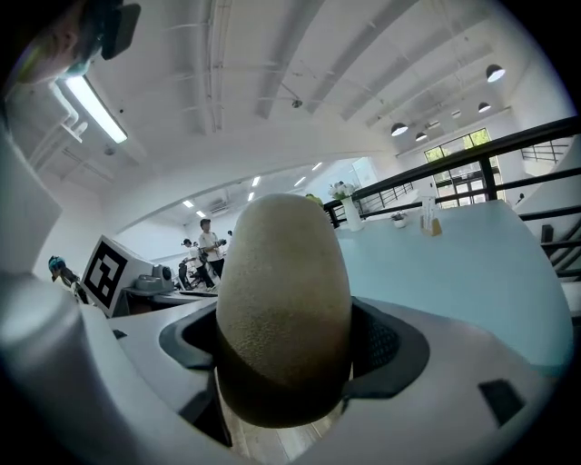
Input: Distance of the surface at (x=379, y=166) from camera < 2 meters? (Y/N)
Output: N.
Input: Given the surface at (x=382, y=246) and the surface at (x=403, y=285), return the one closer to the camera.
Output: surface at (x=403, y=285)
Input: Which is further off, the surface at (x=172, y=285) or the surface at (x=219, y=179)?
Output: surface at (x=219, y=179)
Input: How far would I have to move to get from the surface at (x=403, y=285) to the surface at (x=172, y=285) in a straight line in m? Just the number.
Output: 0.45
